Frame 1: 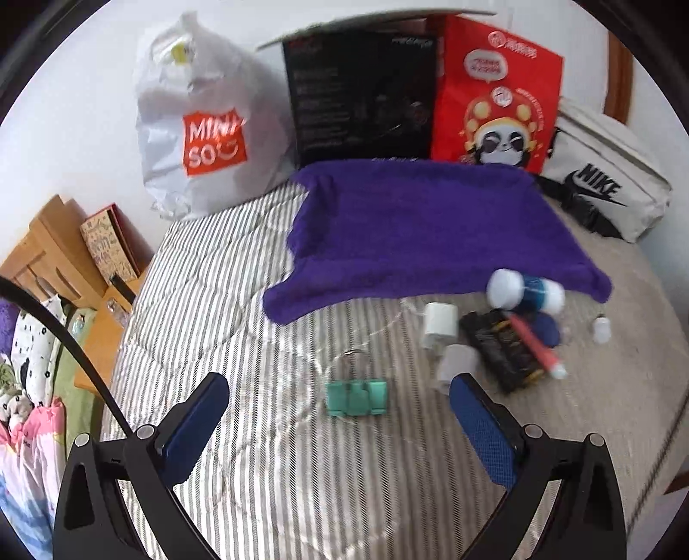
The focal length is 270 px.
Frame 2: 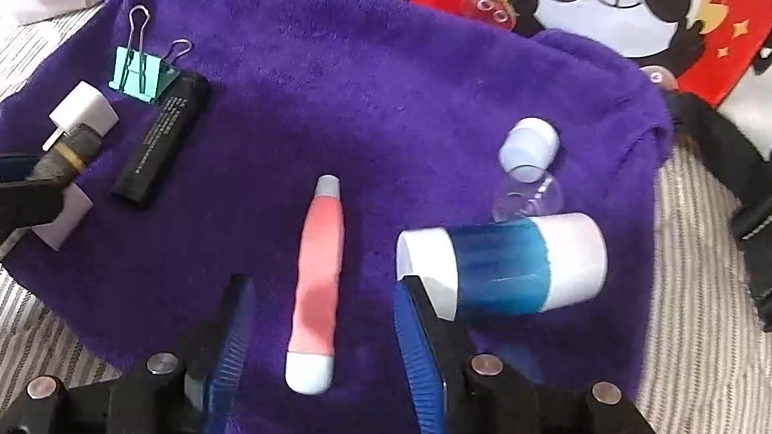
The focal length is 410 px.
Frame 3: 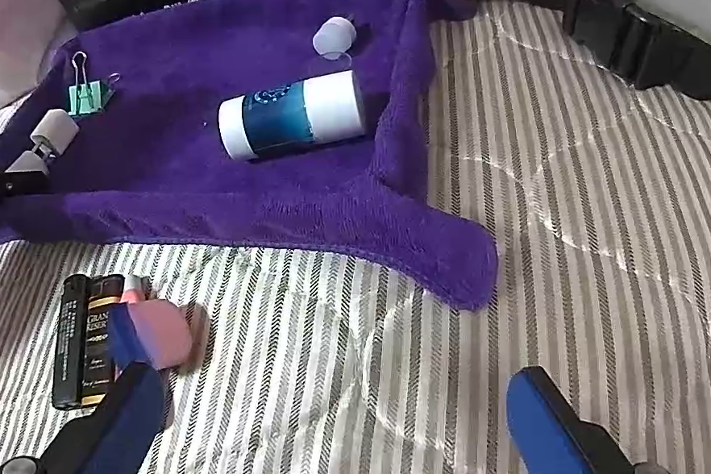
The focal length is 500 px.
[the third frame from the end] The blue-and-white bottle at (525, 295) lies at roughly 18.9 centimeters from the camera.
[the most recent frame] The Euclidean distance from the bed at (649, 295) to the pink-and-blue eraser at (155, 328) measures 21.7 centimeters.
